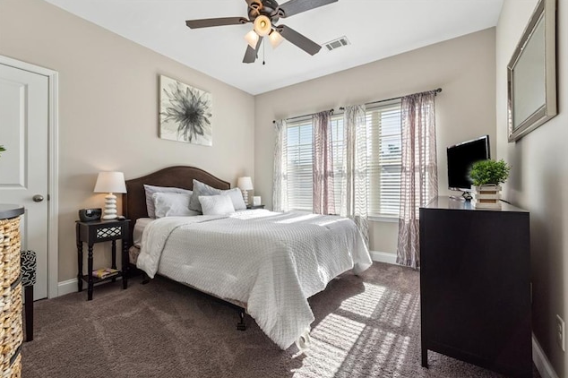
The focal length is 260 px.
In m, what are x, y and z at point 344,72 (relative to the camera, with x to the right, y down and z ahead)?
(0.96, -1.86, 4.11)

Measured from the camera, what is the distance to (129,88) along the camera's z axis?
3.24 m

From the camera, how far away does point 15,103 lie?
94.1 inches

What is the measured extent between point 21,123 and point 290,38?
268 centimetres

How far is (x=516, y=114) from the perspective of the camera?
2.04m

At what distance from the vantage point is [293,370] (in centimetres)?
156

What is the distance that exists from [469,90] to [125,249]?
14.5 ft

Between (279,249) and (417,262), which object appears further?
(417,262)

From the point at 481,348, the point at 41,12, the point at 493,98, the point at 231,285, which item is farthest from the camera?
the point at 493,98

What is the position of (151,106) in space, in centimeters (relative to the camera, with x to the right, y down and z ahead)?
(-178, -112, 349)

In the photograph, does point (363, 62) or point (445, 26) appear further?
point (363, 62)

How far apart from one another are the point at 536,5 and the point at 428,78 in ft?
6.26

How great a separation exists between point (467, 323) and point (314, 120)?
3.46m

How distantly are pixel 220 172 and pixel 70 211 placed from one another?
2.19 m

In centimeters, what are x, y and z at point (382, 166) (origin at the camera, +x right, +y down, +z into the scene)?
(144, -33, 378)

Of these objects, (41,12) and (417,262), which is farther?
(417,262)

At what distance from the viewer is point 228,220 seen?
2.78 m

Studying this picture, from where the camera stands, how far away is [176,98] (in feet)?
12.3

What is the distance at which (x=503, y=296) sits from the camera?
1.40 metres

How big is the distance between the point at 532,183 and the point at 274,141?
12.3 ft

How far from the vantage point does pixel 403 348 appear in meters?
1.76

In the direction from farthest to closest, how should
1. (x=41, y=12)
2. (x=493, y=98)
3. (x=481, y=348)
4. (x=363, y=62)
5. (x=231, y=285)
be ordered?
(x=363, y=62), (x=493, y=98), (x=41, y=12), (x=231, y=285), (x=481, y=348)

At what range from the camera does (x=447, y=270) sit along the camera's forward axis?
5.06 feet
